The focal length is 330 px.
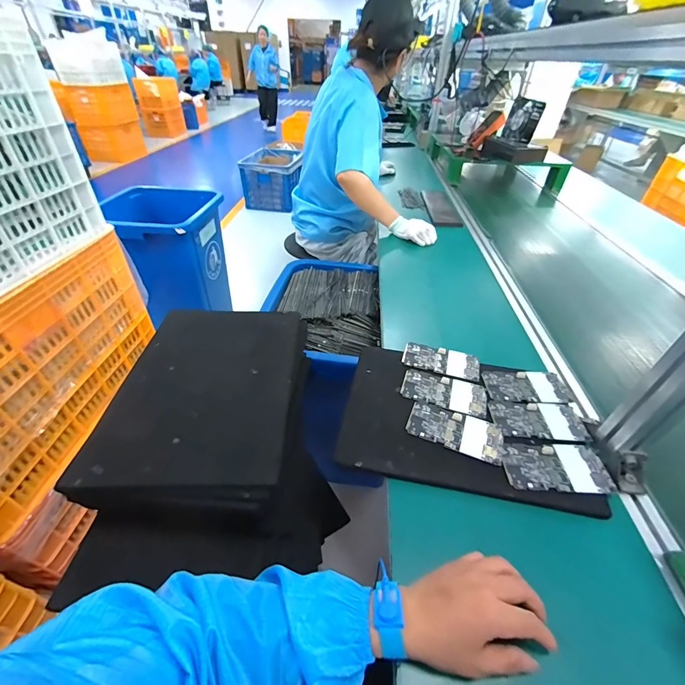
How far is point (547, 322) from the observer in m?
1.57

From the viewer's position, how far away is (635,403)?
0.41 metres

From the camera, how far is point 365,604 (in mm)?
316

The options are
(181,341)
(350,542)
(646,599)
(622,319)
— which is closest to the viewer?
(646,599)

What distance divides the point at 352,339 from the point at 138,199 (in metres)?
1.53

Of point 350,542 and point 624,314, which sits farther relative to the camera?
point 624,314

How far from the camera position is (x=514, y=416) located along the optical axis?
1.671 feet

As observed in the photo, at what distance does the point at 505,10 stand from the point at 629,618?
2790mm

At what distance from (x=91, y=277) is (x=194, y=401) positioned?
24.43 inches

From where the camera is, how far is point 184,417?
0.45m

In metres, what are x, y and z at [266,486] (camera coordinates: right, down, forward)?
(-0.089, 0.168, 0.391)

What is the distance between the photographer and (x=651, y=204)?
201.3 cm

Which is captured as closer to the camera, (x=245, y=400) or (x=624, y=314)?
(x=245, y=400)

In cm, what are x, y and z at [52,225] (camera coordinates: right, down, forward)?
(-63.9, -25.9, 73.7)

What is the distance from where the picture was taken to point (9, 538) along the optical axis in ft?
2.26

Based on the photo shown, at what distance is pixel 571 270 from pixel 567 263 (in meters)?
0.04

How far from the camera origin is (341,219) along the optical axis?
134.3cm

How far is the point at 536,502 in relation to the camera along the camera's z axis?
0.41m

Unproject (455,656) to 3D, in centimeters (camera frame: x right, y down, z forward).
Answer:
(9.8, 27.3, 29.1)

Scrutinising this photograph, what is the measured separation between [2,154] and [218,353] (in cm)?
56.7

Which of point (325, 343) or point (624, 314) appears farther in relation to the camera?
point (624, 314)

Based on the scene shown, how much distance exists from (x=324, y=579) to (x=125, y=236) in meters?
1.38

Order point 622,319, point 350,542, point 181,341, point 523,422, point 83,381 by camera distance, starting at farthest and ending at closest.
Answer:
point 622,319 > point 83,381 > point 350,542 > point 181,341 > point 523,422
